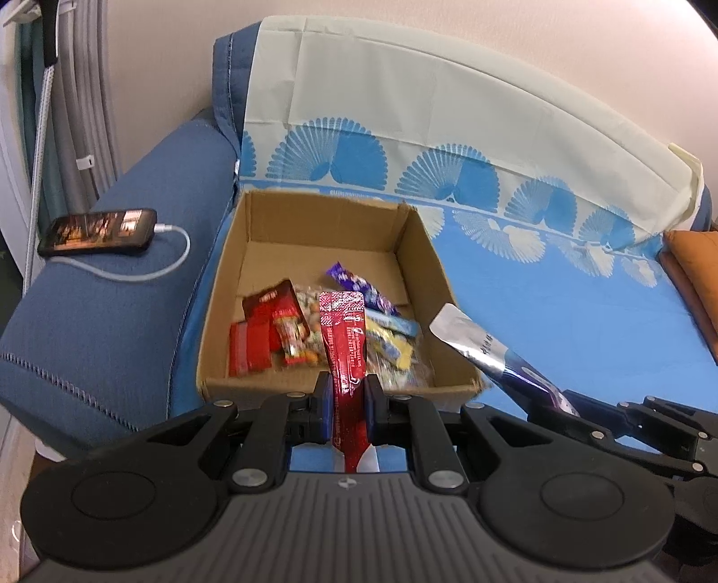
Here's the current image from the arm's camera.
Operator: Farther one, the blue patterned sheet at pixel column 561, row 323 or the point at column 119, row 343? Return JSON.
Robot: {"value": "blue patterned sheet at pixel column 561, row 323"}
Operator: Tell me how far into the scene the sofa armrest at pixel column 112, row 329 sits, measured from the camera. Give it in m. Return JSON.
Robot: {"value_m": 0.269}
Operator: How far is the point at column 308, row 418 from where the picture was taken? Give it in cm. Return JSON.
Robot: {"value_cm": 9.8}
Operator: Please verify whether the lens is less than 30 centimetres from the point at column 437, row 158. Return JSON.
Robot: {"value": false}
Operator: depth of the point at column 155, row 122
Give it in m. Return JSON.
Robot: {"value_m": 0.767}
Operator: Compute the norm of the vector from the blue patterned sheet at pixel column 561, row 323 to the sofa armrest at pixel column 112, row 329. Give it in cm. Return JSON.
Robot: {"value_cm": 74.3}
